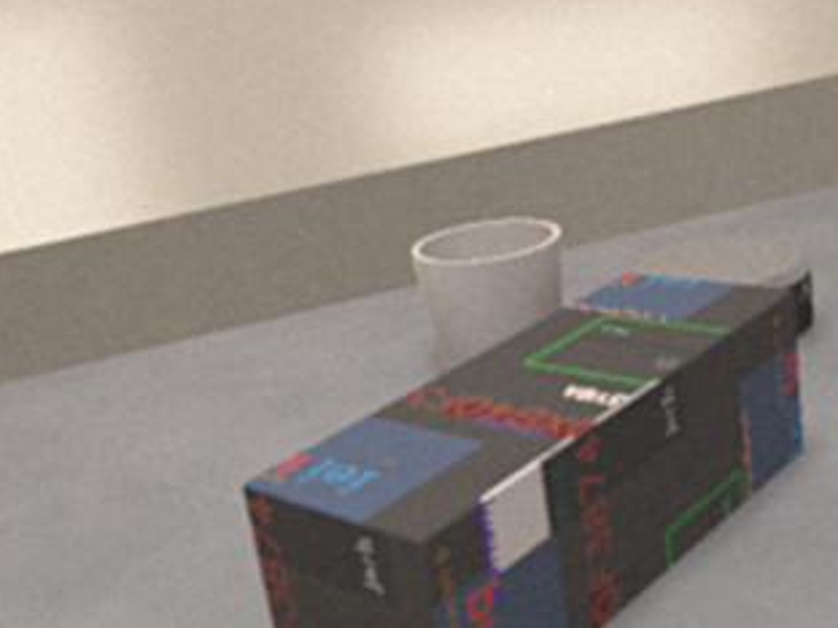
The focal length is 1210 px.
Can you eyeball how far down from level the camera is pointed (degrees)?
18 deg

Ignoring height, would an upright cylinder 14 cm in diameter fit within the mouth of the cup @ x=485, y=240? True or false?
false

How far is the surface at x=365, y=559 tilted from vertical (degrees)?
0 deg

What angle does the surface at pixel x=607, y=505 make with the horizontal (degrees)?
90 deg

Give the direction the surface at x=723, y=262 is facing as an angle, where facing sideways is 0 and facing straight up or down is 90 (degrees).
90 deg

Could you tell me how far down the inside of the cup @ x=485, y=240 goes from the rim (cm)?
6 cm

